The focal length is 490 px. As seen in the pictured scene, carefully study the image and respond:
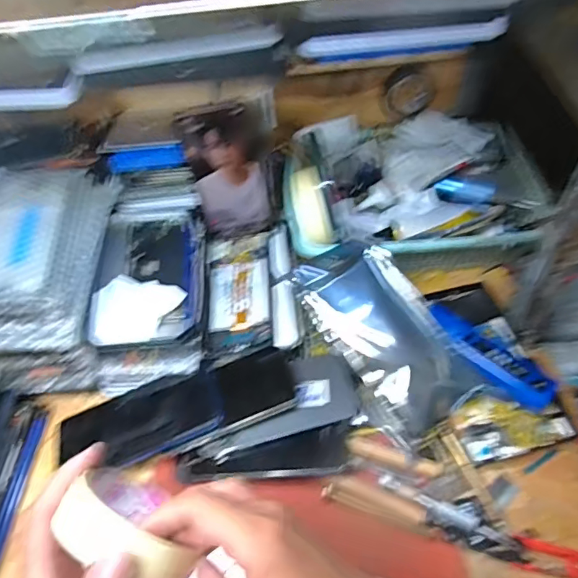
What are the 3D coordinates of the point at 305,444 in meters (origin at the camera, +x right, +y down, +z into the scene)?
(0.015, 0.138, 0.434)

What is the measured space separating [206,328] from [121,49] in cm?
26.4

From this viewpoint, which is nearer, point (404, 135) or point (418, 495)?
point (418, 495)

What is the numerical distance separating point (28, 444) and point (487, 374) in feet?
1.412

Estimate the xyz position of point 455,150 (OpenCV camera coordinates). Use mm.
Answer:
(187, -156, 548)

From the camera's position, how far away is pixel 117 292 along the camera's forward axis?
48.5 centimetres

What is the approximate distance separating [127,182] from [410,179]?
1.035ft

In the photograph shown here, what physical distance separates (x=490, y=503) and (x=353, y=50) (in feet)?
1.363

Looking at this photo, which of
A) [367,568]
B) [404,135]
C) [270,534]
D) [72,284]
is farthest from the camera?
[404,135]

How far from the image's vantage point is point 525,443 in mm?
430

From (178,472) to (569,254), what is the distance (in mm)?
384

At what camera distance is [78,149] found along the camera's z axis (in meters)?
0.530

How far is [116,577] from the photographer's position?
0.250m

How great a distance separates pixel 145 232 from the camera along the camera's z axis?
21.48 inches

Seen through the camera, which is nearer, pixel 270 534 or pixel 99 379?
pixel 270 534

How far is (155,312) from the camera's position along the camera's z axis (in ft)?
1.553

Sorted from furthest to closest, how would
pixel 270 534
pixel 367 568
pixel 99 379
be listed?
1. pixel 99 379
2. pixel 367 568
3. pixel 270 534

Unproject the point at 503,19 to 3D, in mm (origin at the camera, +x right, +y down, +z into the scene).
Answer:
(188, -237, 429)

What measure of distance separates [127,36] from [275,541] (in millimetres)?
400

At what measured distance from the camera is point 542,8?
43.6cm

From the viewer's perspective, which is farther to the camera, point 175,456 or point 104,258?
point 104,258

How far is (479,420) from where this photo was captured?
0.453m

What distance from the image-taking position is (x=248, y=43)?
1.396 feet
